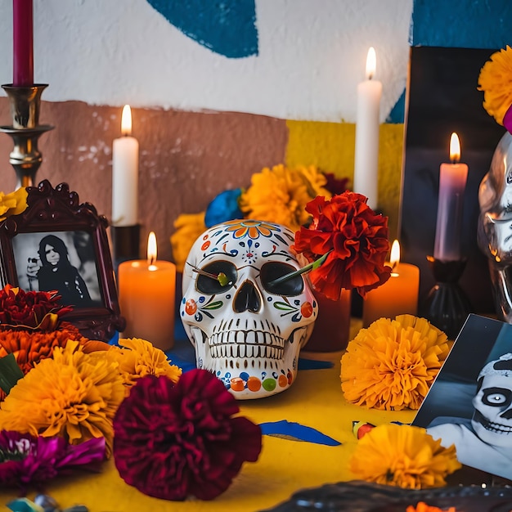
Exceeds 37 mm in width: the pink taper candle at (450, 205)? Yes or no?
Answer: No.
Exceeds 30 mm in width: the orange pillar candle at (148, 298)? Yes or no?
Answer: Yes.
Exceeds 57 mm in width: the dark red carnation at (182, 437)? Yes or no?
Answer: Yes.
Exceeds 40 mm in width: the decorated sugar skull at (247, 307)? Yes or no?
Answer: Yes.
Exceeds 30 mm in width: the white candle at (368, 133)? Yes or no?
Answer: No.
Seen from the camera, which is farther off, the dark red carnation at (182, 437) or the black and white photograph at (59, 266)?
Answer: The black and white photograph.
